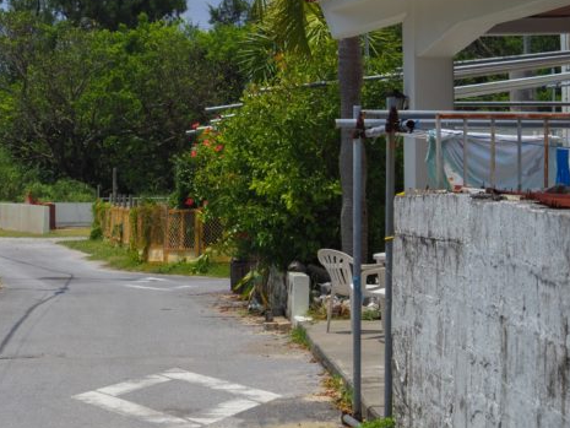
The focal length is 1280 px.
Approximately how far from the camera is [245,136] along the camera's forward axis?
2042cm

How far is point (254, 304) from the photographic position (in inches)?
842

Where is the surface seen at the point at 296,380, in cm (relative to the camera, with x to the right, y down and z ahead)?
(11, 177, 1376)

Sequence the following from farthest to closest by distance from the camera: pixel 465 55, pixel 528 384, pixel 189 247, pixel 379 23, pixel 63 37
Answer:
pixel 63 37 → pixel 465 55 → pixel 189 247 → pixel 379 23 → pixel 528 384

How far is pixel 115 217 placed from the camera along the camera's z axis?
41.1m

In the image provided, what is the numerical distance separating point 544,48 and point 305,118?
27677mm

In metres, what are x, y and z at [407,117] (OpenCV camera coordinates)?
(0.91, -0.72, 9.63)

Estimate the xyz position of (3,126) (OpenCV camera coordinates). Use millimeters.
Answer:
(-12753, -3924, 57273)

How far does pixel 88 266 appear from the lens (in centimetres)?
3476

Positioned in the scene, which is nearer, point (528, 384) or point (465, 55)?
point (528, 384)

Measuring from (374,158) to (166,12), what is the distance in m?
45.8

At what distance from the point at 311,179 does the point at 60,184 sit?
3865cm

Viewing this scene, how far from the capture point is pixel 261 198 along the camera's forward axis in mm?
20208

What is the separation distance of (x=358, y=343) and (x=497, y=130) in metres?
2.22

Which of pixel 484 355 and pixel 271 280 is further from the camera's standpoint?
pixel 271 280

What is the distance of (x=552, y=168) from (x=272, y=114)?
11.6 m

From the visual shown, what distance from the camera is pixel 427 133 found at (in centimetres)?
915

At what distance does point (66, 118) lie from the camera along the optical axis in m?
57.3

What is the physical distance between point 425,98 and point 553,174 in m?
4.97

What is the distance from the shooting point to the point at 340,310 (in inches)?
727

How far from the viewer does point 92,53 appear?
184 feet

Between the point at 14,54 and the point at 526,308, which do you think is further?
the point at 14,54

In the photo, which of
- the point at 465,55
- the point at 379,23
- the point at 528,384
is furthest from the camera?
the point at 465,55
